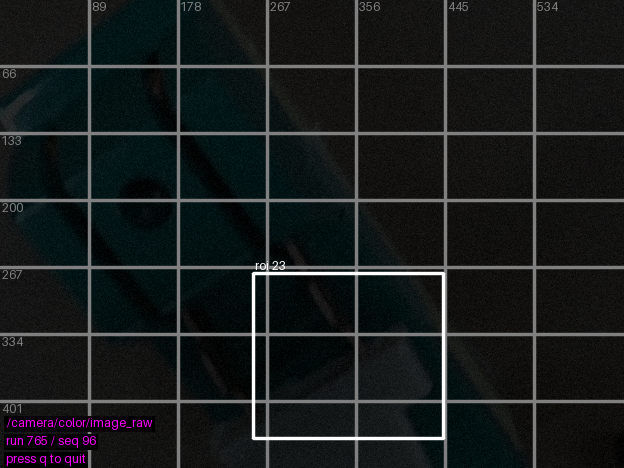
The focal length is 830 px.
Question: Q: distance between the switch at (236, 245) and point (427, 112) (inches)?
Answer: 2 inches

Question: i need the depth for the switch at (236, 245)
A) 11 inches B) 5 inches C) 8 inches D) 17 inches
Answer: B) 5 inches

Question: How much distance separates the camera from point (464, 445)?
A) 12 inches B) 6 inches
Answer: B) 6 inches

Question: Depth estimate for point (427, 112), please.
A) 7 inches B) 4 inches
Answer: A) 7 inches

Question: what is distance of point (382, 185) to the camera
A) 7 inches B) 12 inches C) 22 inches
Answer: A) 7 inches

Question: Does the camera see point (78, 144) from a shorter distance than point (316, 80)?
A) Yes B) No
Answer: A) Yes

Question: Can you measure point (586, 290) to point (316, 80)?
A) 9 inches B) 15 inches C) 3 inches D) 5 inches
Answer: C) 3 inches

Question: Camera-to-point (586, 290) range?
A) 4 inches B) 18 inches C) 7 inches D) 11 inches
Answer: C) 7 inches

